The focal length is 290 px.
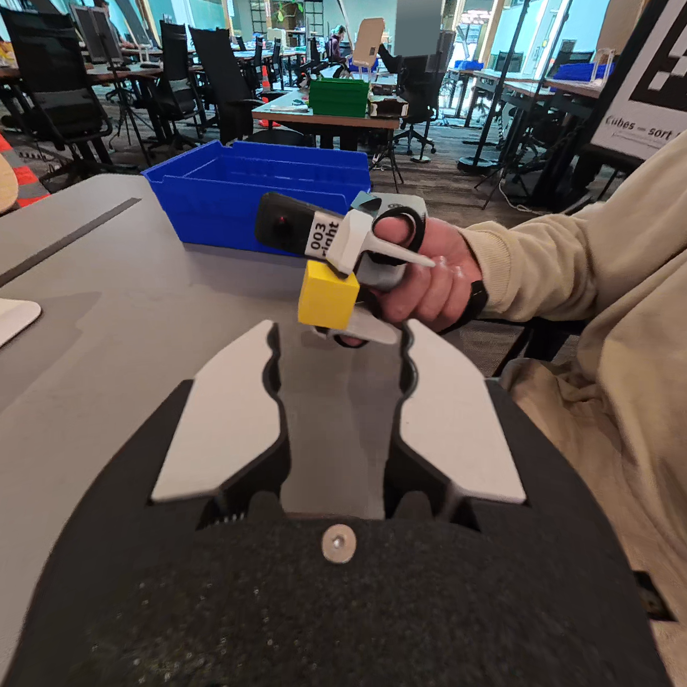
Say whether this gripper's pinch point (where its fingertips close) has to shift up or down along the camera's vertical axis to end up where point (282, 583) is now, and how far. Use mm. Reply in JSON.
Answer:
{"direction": "down", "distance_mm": 47}

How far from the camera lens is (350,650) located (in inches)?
1.52

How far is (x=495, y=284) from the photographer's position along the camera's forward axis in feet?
1.002

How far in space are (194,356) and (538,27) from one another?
711.1 centimetres

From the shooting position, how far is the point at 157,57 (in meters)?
3.637

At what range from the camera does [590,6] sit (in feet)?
11.889

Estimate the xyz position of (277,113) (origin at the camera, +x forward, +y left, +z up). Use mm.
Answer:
(1441, 330, 1151)

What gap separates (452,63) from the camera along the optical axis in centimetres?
479.2

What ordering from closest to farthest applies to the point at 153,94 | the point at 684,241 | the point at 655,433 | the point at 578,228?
the point at 655,433 → the point at 684,241 → the point at 578,228 → the point at 153,94

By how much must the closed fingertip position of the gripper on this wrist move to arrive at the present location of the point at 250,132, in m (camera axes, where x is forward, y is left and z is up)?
(1.939, 0.672, 1.514)

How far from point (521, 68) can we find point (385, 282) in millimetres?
7112

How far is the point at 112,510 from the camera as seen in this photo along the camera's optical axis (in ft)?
0.188

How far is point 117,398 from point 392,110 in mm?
1772

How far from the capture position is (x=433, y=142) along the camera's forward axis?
13.860 ft

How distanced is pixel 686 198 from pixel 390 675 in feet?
1.452

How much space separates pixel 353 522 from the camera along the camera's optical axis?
52mm

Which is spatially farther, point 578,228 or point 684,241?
point 578,228

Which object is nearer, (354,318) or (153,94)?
(354,318)

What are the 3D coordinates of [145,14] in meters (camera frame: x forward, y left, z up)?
(4.930, 3.388, 5.622)

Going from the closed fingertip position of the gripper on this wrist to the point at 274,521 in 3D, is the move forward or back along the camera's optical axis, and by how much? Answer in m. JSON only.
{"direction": "back", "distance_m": 0.088}

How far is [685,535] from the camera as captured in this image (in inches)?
9.25

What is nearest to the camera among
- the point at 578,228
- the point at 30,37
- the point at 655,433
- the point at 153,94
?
the point at 655,433

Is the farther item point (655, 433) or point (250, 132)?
point (250, 132)

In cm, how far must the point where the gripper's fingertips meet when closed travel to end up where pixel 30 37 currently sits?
307.7

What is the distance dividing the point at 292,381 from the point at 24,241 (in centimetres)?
51.7

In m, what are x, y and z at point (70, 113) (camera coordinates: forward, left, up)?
(2.085, 1.976, 1.663)

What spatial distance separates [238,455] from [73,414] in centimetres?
27.9
